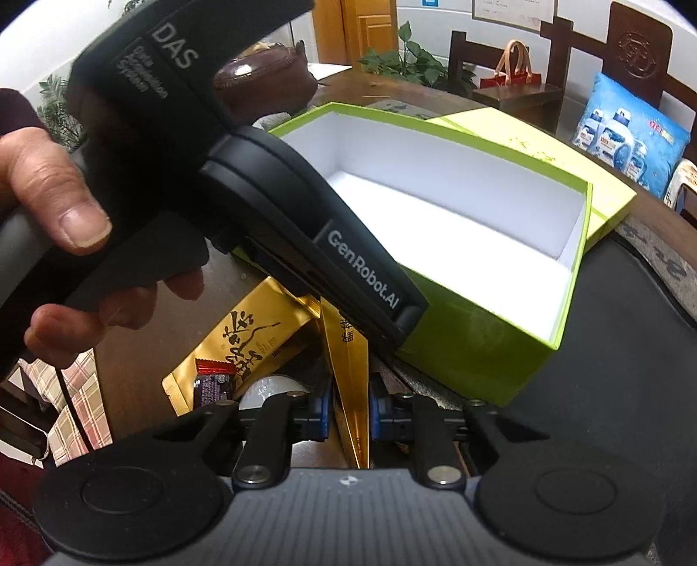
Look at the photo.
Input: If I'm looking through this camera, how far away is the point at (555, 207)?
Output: 23.7 cm
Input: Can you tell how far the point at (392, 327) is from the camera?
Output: 10.0 cm
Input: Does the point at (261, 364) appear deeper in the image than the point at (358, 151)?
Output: no
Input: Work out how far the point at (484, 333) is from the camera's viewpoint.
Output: 14.7 cm
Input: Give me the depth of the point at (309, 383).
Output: 22.3 cm
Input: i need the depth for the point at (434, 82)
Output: 129.0 cm
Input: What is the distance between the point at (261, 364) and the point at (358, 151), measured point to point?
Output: 26.4 cm
